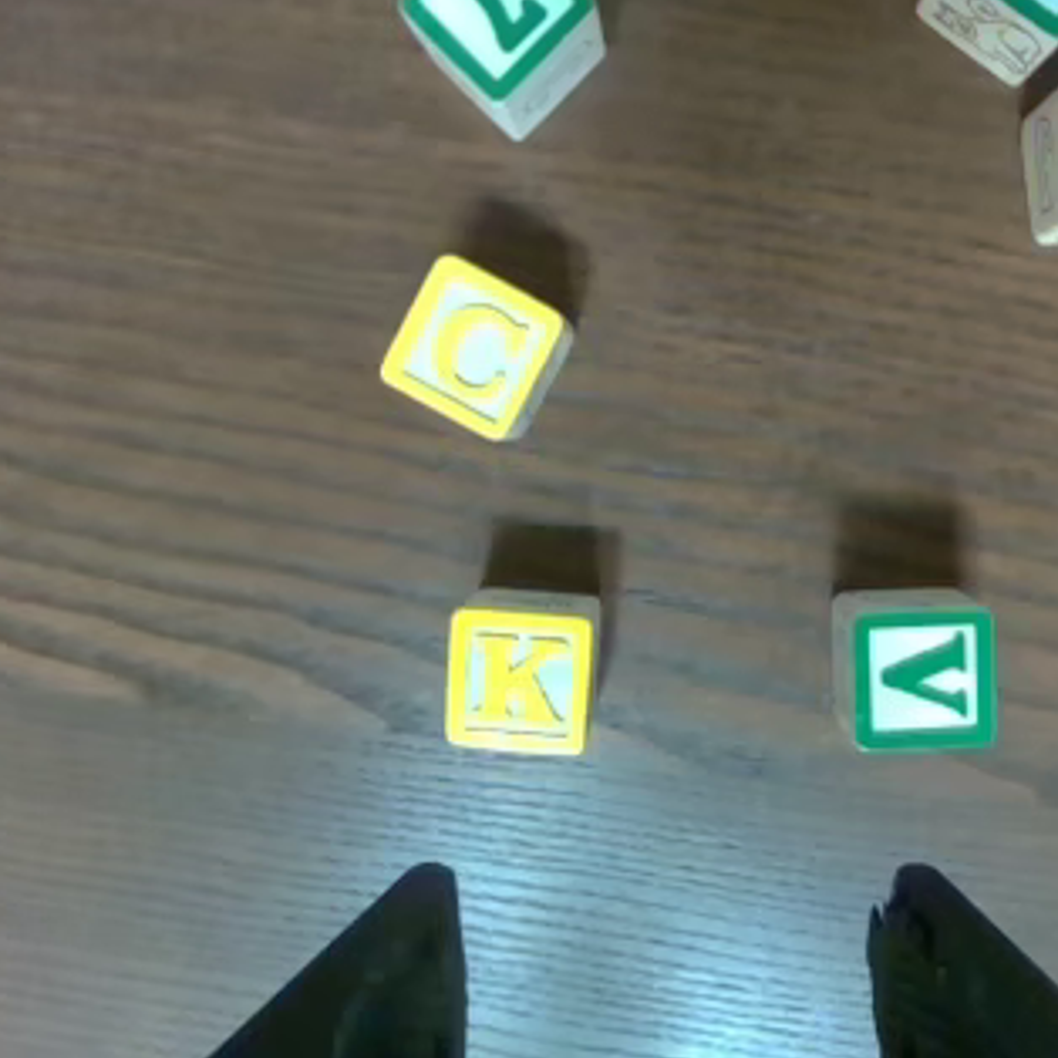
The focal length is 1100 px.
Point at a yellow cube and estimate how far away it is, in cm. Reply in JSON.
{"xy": [486, 338], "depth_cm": 22.7}
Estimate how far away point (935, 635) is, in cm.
23.3
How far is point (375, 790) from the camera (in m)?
0.269
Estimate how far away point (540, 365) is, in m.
0.228
